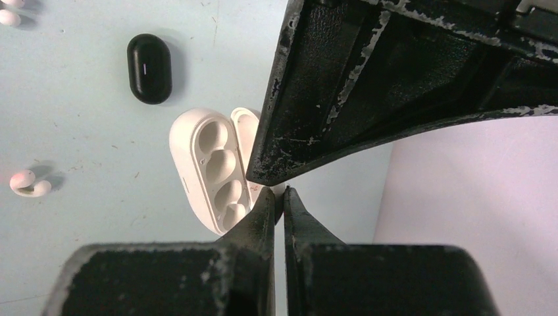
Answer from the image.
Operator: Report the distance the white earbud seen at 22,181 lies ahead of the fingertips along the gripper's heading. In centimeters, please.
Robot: 5.7 centimeters
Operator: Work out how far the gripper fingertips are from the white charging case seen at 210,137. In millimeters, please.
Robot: 51 millimeters
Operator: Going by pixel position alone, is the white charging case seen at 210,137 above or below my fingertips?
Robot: above
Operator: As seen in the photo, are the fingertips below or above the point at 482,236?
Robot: above
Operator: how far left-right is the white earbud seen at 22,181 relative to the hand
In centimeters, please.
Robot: 22.4 centimeters left
